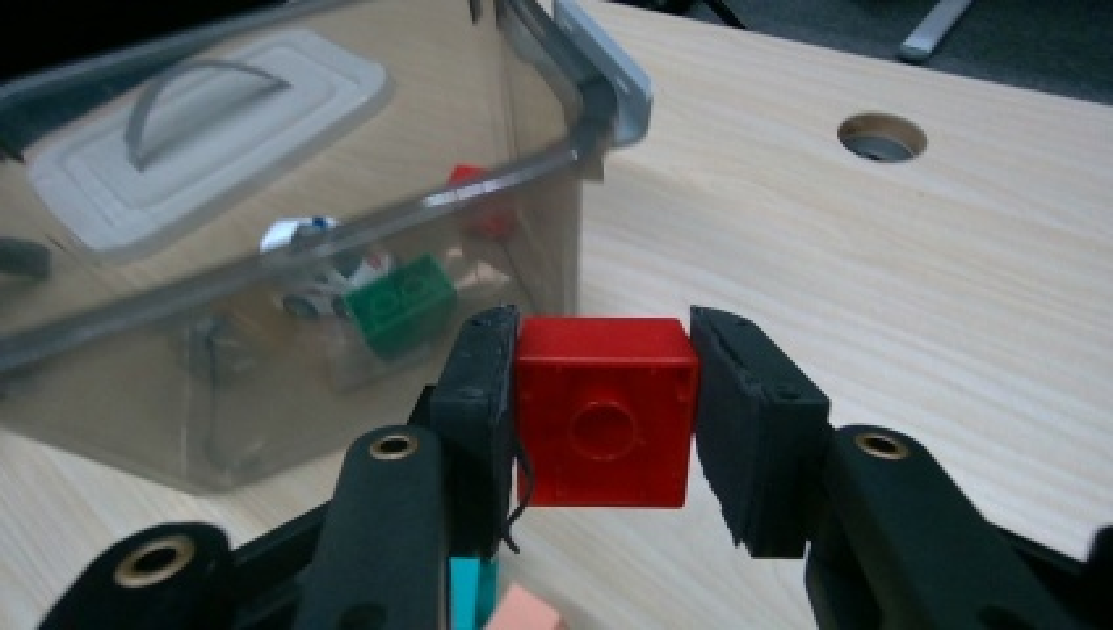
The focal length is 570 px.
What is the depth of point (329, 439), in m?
0.246
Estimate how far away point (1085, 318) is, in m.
0.258
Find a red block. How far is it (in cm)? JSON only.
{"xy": [605, 408], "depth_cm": 9.4}
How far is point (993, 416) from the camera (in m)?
0.236
